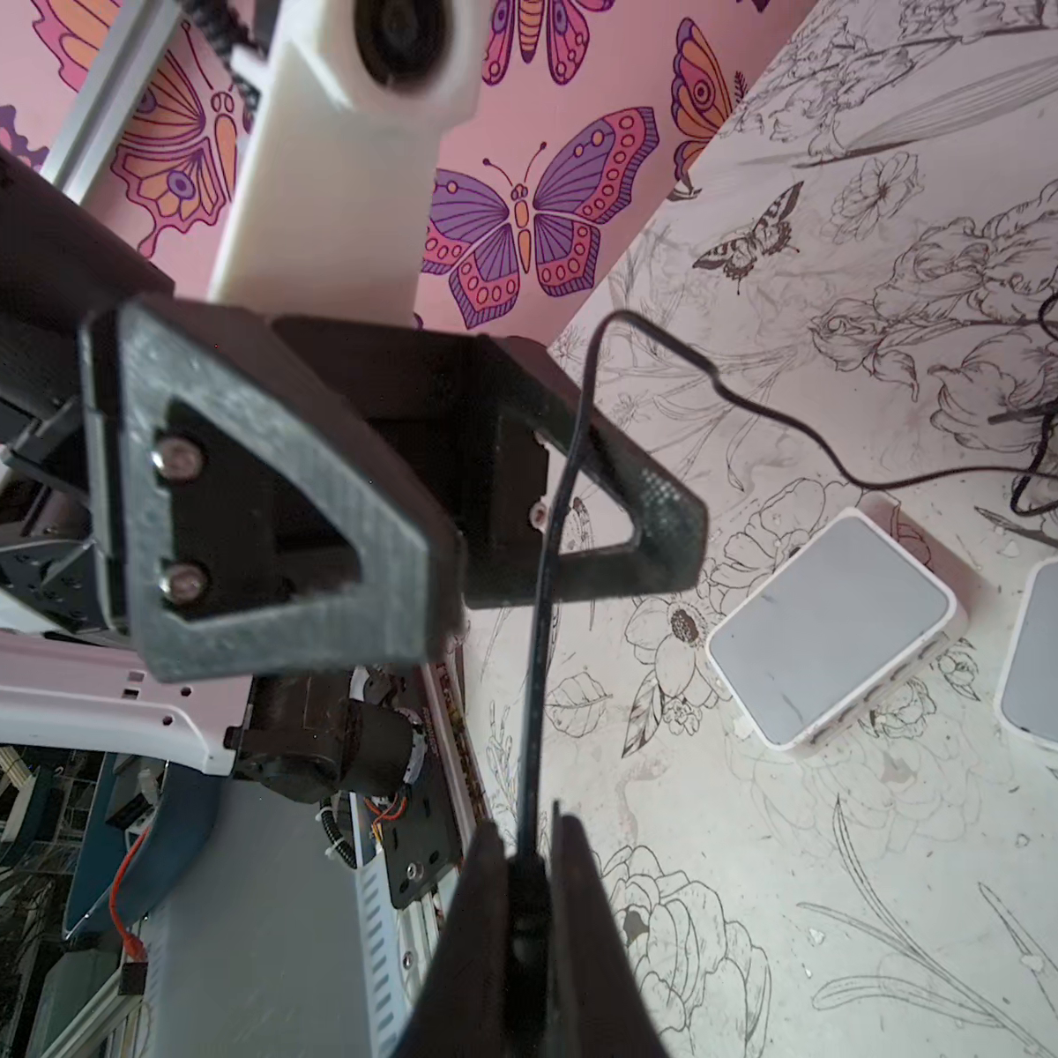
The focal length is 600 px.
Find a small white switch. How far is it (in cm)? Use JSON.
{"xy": [831, 632], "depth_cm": 28.3}
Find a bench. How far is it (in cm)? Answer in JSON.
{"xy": [884, 914], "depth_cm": 24.6}
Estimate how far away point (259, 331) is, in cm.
10.0
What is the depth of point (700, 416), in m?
0.423
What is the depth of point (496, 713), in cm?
45.0
